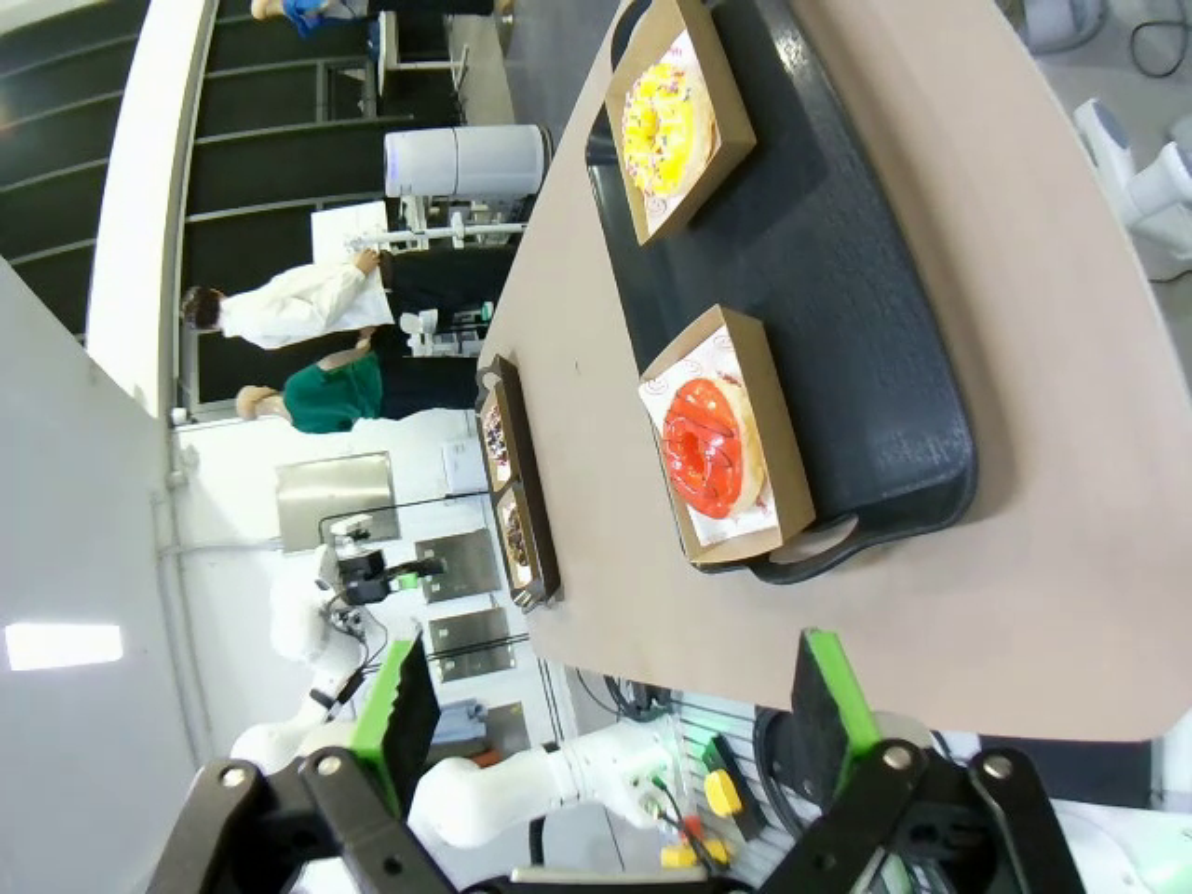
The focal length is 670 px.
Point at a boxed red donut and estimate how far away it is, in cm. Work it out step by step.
Pixel: (710, 392)
Opposite edges: (690, 322), (757, 553)
Apparent size = sqrt((757 - 690)^2 + (553 - 322)^2) = 241 px
Physical size: about 14.8 cm
Depth = focal length * physical size / apparent size = 670 * 14.8 / 241 = 41.1 cm
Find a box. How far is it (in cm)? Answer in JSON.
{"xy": [731, 120], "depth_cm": 34.8}
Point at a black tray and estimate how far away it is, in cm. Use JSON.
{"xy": [796, 246], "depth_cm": 35.6}
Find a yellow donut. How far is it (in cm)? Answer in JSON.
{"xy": [667, 120], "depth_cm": 39.3}
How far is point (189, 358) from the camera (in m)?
4.197
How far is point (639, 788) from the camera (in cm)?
99.9
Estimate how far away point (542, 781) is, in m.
0.987
